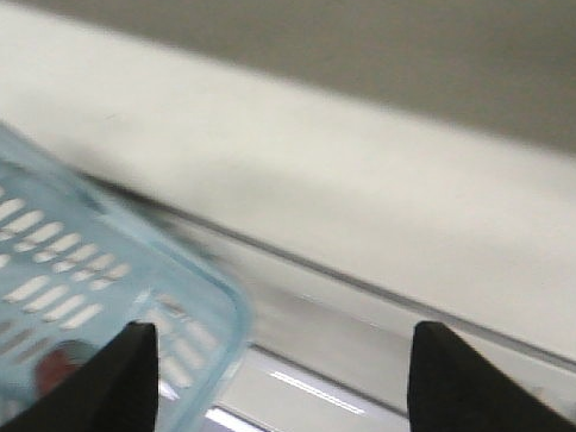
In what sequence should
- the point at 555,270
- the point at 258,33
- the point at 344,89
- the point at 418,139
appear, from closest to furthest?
the point at 555,270, the point at 418,139, the point at 344,89, the point at 258,33

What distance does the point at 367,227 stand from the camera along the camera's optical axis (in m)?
0.364

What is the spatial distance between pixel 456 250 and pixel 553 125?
119mm

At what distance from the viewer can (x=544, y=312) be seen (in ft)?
1.061

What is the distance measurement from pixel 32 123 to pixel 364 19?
0.283 meters

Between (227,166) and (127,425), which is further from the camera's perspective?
(227,166)

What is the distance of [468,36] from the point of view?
44.8 cm

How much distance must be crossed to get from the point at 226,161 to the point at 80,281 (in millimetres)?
146

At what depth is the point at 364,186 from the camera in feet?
1.252

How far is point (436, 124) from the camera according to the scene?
40.6cm

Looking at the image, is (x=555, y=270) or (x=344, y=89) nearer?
(x=555, y=270)

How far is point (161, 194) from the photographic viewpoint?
1.366 feet

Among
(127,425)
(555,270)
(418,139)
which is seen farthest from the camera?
(418,139)

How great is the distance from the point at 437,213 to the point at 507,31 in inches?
6.94

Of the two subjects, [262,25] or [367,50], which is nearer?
[367,50]

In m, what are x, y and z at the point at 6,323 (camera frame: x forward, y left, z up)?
(0.434, 0.206, -0.079)

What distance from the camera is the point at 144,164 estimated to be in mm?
425

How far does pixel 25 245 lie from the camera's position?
15.93 inches

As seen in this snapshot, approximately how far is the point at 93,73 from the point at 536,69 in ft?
1.117

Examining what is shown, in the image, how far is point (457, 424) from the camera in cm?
9.4

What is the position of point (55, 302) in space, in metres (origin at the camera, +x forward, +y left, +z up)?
(0.445, 0.175, -0.066)

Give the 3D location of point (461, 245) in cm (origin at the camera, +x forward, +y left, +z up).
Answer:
(34.7, -10.2, -1.8)

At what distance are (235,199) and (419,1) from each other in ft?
0.756
